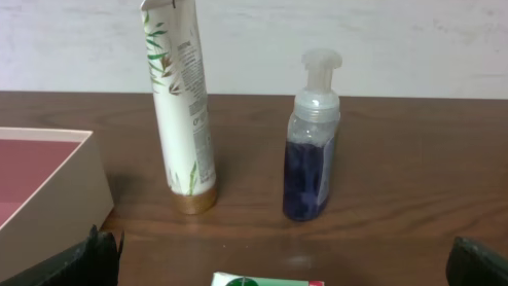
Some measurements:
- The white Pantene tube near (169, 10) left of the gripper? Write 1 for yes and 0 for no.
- 1
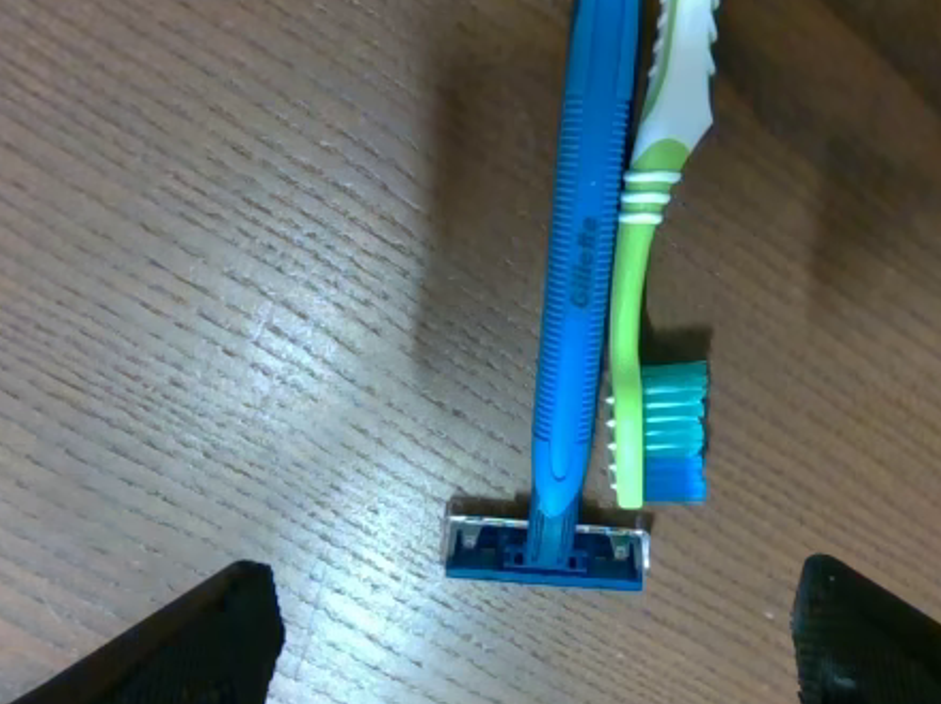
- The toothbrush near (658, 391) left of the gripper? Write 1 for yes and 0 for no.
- 0
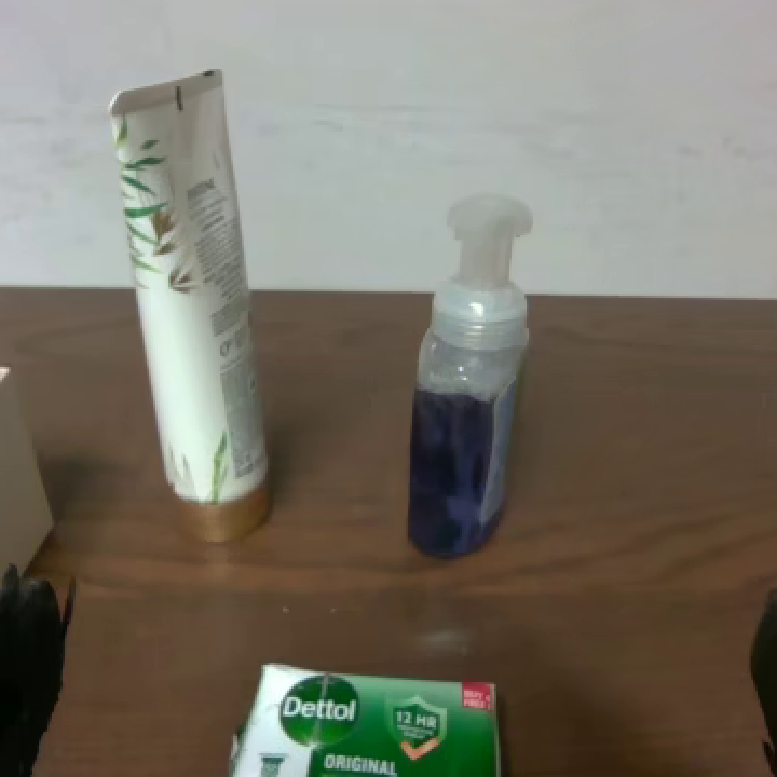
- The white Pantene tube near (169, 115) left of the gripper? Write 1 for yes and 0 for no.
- 1
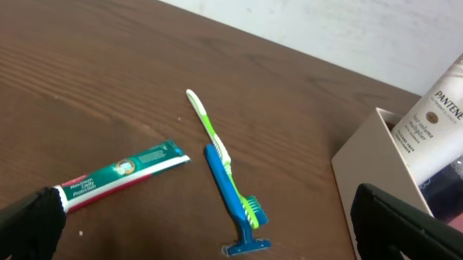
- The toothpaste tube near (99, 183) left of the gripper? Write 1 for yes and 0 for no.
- 1
